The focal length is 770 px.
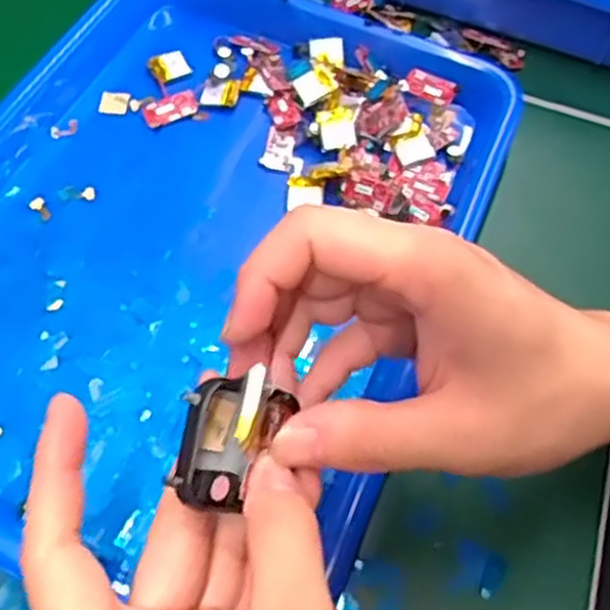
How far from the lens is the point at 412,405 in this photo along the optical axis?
24.5cm

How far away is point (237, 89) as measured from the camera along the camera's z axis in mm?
427

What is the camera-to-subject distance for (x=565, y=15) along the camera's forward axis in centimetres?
43.8

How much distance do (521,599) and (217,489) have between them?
0.518 feet

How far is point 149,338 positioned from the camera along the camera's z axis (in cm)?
35.9

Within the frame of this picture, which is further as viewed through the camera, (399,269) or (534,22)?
(534,22)

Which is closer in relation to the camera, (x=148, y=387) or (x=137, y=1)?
(x=148, y=387)

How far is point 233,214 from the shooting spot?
1.303ft

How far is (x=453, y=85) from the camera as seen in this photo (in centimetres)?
42.2

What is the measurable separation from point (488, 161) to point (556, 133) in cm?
6.9

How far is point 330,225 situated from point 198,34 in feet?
0.870

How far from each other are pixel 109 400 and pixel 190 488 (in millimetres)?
127

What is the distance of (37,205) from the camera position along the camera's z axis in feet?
1.283

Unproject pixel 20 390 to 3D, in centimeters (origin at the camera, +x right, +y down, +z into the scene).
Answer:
(-12.6, 3.6, 34.6)

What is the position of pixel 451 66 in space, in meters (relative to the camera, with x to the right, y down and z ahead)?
(0.083, -0.136, 0.428)

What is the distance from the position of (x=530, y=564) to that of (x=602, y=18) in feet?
0.965

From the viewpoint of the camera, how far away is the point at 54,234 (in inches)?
15.12

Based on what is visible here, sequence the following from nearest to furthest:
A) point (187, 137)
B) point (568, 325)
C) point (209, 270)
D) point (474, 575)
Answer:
point (568, 325) → point (474, 575) → point (209, 270) → point (187, 137)

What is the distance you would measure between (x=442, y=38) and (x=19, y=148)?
0.839 ft

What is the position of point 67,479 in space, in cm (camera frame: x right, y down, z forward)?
(-6.8, 4.8, 22.7)

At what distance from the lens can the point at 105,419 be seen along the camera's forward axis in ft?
1.120

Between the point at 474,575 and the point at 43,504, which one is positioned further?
the point at 474,575

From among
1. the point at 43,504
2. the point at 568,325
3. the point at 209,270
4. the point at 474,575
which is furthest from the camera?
the point at 209,270
